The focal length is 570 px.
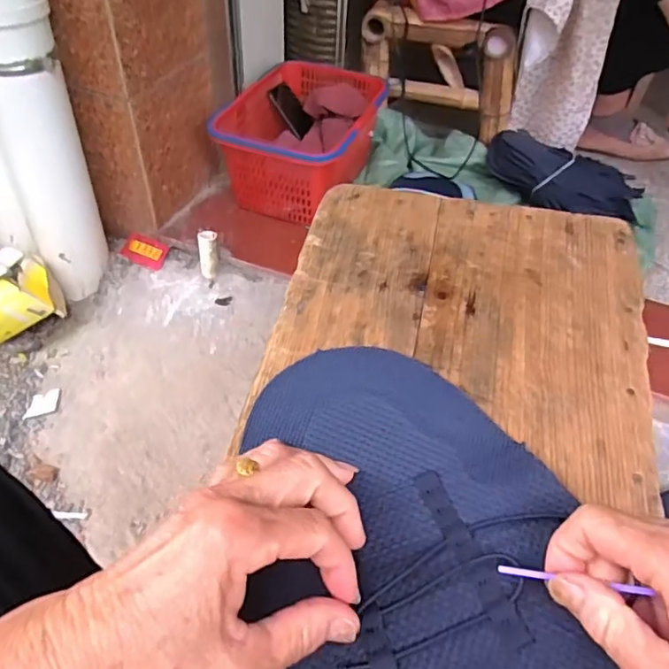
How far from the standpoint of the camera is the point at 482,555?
0.29 m

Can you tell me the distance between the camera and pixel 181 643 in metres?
0.21

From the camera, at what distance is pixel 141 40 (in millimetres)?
827

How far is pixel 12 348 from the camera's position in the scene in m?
0.96

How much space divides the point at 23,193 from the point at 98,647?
0.84 metres

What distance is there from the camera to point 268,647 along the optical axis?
233 mm

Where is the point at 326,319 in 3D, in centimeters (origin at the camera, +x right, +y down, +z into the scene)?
(-0.6, -1.1, 38.6)

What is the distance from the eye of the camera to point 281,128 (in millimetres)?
1147

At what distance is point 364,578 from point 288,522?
0.07 m

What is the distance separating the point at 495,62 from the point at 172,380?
81.1 cm

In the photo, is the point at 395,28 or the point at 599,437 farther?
the point at 395,28

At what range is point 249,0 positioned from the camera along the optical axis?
44.48 inches

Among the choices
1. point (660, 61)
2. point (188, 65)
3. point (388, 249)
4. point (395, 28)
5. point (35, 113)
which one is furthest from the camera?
point (660, 61)

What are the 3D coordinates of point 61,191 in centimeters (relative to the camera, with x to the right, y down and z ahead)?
(-42.5, -22.2, 87.9)

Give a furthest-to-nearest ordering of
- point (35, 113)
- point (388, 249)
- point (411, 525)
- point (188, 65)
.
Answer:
point (188, 65), point (35, 113), point (388, 249), point (411, 525)

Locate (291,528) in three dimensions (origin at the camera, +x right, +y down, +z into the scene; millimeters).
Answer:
(-18, 83, 241)

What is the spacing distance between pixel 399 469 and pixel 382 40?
0.99 metres

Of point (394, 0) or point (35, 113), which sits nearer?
point (35, 113)

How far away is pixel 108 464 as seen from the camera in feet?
2.68

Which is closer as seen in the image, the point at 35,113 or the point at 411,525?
the point at 411,525

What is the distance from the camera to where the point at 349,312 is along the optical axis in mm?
389

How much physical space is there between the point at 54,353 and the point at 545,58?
101.2 cm

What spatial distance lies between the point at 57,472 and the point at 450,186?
825 millimetres
